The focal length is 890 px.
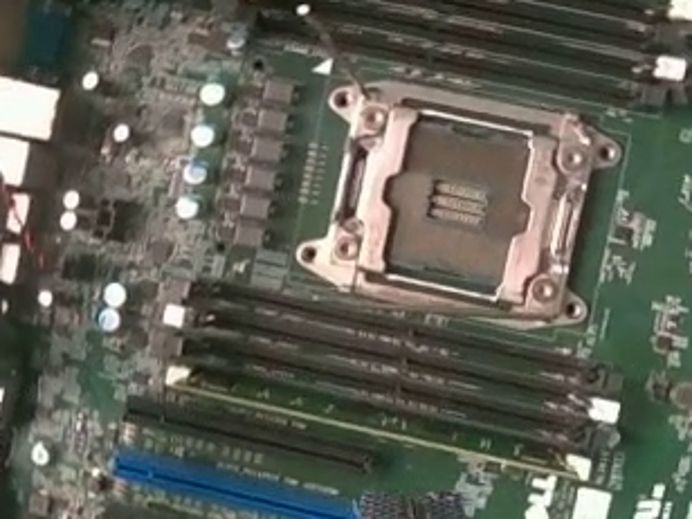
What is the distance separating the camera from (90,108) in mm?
322

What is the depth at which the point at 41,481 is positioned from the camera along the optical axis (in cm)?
33.1

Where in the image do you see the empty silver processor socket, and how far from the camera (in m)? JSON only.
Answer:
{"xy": [454, 201], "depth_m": 0.309}

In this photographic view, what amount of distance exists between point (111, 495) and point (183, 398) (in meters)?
0.046

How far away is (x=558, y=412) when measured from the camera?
1.007 ft

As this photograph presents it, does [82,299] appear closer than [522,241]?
No

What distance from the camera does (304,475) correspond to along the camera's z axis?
1.051 feet

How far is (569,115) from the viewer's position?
0.302m

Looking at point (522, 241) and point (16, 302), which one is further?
point (16, 302)

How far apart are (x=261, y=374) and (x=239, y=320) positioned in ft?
0.070

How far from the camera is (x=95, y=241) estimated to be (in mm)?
324

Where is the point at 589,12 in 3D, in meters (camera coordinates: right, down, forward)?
(0.085, -0.086, 0.303)

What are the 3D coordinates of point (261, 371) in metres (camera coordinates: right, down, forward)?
(-0.030, 0.040, 0.319)

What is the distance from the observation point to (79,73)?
0.322m

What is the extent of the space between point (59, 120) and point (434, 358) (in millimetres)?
152

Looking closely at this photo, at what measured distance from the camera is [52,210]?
324mm

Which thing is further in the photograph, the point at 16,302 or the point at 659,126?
the point at 16,302

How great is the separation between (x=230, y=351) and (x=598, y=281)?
132 millimetres

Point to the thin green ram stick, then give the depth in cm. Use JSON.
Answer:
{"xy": [385, 396], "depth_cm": 31.5}
